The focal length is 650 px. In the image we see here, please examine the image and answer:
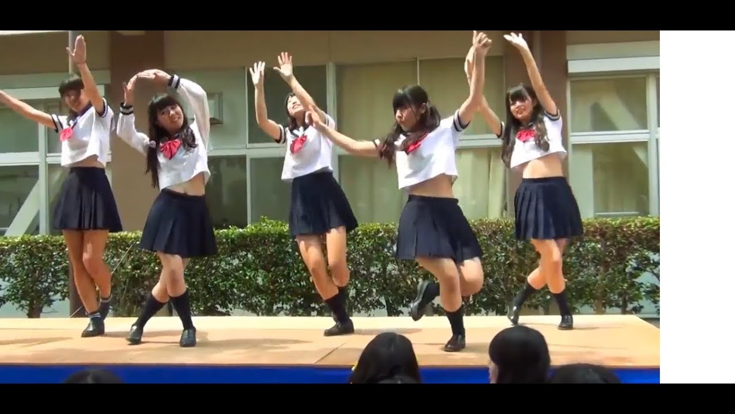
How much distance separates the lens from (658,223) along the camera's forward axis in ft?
13.9

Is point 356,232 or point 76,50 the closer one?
point 76,50

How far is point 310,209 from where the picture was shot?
3.61m

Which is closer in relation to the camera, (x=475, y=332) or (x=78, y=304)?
(x=475, y=332)

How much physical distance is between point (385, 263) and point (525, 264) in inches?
39.3

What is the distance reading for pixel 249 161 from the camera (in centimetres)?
441

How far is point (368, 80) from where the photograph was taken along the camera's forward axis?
4.42 meters

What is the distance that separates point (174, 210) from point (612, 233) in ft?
9.60

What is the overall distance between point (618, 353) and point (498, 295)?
161cm

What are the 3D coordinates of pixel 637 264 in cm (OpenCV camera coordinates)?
(186, 39, 446)

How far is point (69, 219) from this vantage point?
143 inches

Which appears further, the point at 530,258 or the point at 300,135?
the point at 530,258

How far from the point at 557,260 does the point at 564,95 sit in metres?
1.21

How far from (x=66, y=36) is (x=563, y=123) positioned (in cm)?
315

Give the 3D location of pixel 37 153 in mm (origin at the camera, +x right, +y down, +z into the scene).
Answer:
(-2226, -362, 4352)

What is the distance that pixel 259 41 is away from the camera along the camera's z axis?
407 centimetres

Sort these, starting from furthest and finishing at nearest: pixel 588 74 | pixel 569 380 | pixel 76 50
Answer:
pixel 588 74 → pixel 76 50 → pixel 569 380

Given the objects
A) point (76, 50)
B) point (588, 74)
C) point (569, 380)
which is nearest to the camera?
point (569, 380)

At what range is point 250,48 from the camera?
13.4 feet

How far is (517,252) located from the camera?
4586mm

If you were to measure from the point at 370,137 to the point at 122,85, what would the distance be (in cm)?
164

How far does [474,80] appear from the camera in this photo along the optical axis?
9.96 ft

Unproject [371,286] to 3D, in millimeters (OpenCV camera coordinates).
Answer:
(31, 566, 4625)
